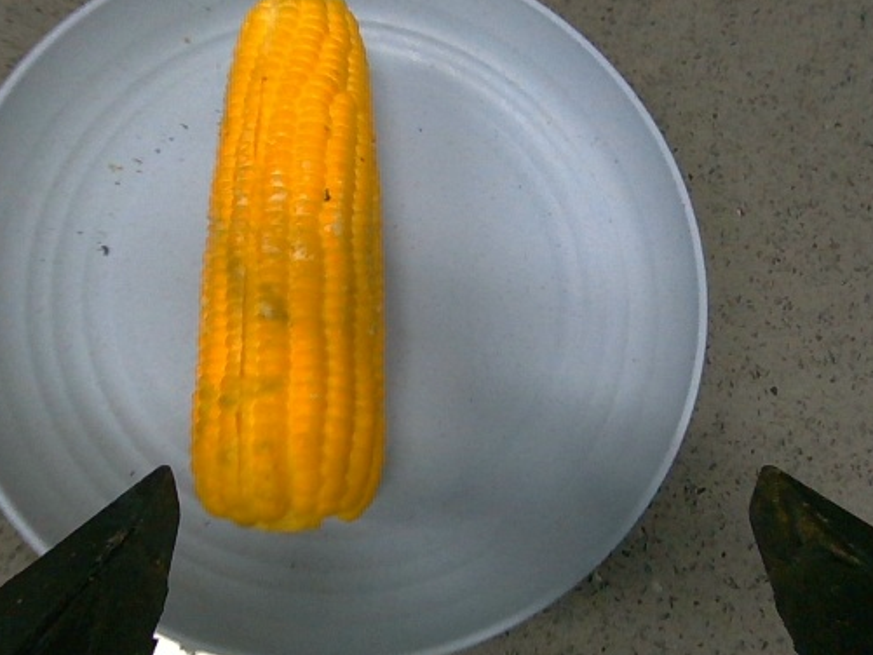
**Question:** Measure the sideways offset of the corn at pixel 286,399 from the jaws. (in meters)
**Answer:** left by 0.034m

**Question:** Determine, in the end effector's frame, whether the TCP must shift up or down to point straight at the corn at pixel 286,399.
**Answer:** down

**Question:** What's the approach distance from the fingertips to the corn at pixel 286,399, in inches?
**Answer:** ~2.3in

